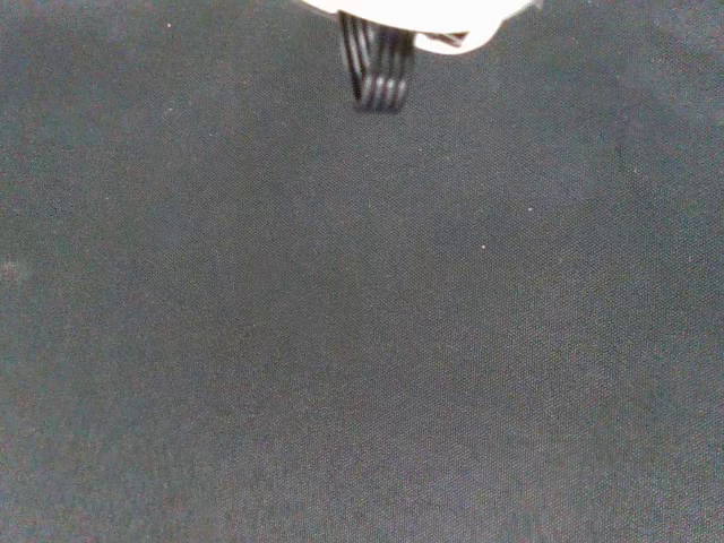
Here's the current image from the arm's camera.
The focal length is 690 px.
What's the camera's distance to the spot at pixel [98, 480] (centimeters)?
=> 23.4 cm
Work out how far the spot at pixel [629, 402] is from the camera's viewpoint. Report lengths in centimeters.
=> 20.6 cm
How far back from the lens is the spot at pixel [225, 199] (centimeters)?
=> 23.7 cm
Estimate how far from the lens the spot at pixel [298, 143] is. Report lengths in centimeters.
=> 23.4 cm
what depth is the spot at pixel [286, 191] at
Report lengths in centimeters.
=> 23.3 cm
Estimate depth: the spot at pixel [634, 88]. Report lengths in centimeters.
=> 21.6 cm
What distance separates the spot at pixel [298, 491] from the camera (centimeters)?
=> 22.1 cm
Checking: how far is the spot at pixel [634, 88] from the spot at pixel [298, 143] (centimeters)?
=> 10.8 cm
